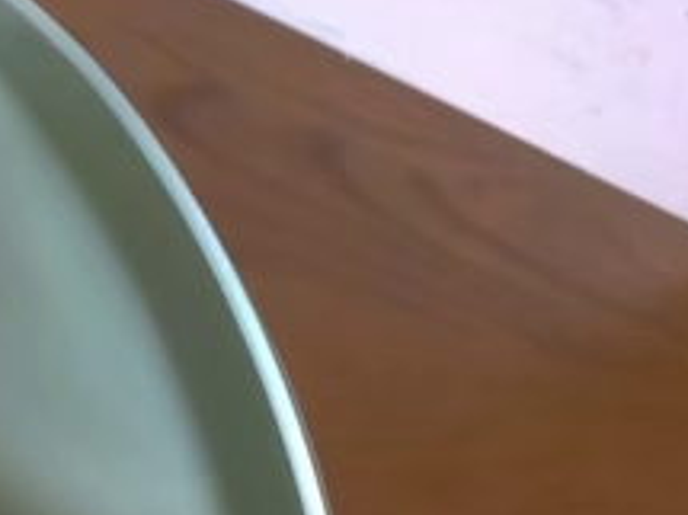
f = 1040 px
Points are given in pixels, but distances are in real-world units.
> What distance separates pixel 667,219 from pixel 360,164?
about 0.331 metres
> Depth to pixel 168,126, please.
about 0.474 metres
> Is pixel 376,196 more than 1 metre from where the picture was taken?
no
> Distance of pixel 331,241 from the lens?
about 0.514 metres
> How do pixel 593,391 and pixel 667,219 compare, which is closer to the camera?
pixel 593,391
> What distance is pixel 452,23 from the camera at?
about 0.567 metres
